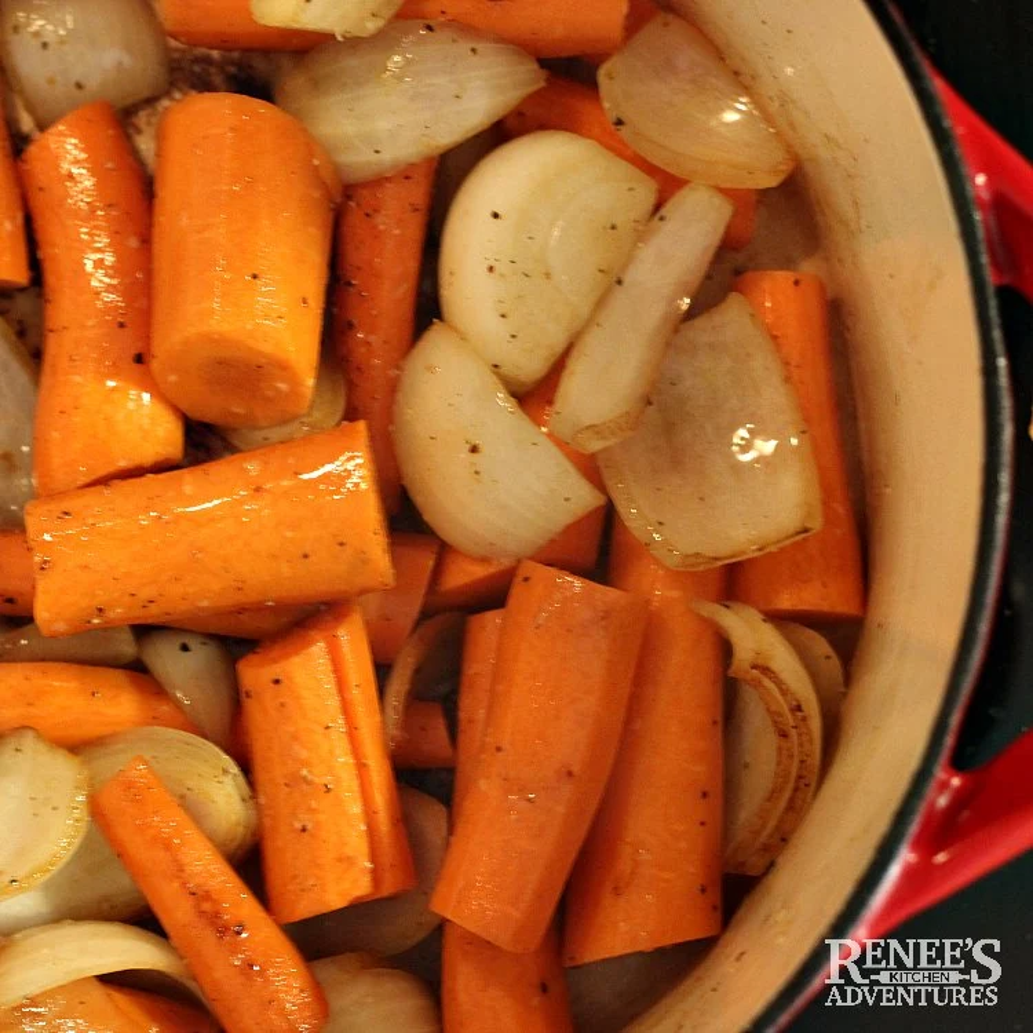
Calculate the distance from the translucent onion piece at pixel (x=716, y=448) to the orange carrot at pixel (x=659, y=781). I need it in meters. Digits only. 0.060
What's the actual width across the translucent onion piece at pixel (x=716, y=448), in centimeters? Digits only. 3.8
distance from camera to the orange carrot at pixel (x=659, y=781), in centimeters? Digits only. 30.1
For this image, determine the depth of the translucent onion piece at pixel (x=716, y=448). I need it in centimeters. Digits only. 30.3
